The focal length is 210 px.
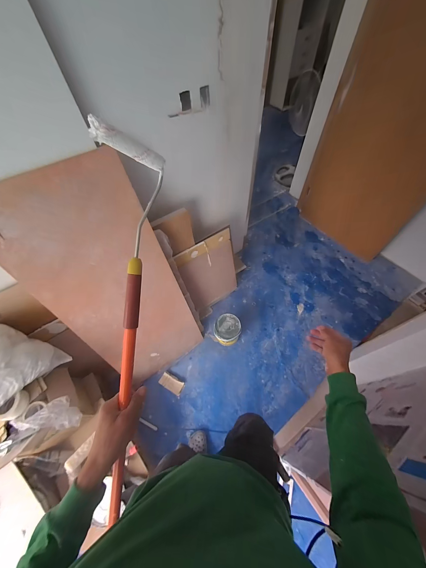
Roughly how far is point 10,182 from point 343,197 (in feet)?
6.540

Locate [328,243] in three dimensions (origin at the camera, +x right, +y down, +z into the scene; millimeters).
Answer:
(1019, -356, 1849)

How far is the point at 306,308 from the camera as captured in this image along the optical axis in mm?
1560

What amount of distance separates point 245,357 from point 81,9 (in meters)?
1.581

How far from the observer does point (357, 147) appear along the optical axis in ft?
4.809

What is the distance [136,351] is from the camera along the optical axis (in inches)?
46.76

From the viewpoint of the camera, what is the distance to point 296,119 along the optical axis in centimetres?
197.5

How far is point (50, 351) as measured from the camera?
2.870 ft

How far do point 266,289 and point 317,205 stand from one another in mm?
920

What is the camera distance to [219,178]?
1204 mm

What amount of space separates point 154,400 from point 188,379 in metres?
0.232

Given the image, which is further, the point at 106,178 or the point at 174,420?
the point at 174,420

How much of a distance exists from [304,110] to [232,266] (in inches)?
62.90

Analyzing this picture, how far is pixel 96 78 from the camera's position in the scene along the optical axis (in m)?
0.628

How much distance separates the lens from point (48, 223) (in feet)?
2.480

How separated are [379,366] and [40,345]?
1465mm

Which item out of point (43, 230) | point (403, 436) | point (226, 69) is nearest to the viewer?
point (403, 436)

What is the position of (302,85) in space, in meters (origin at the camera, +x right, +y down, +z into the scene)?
(0.784, -1.733, 1.831)

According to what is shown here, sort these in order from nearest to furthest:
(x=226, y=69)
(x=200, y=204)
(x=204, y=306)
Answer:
1. (x=226, y=69)
2. (x=200, y=204)
3. (x=204, y=306)

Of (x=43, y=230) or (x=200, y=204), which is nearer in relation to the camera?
(x=43, y=230)

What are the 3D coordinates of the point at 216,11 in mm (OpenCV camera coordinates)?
(11, -941, 724)

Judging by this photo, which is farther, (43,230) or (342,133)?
(342,133)

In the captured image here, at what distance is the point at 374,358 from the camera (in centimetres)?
99.6
